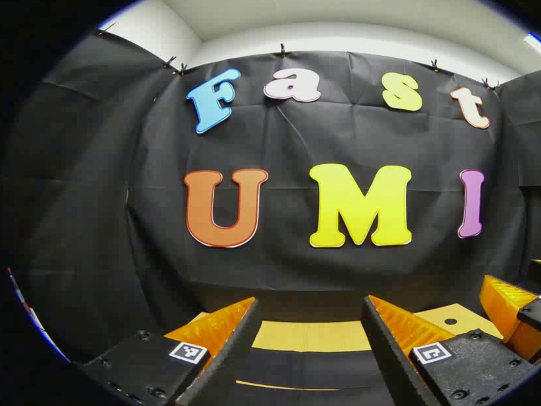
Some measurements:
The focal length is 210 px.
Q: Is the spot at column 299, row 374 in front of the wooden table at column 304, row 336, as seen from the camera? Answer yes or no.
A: yes
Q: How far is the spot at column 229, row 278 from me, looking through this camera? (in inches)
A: ~25.3 in
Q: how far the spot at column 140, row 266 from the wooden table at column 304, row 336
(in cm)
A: ~68.0 cm
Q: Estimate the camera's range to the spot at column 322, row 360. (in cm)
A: ~36.7 cm
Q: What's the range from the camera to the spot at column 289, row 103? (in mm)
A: ~647 mm
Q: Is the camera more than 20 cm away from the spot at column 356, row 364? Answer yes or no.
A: yes
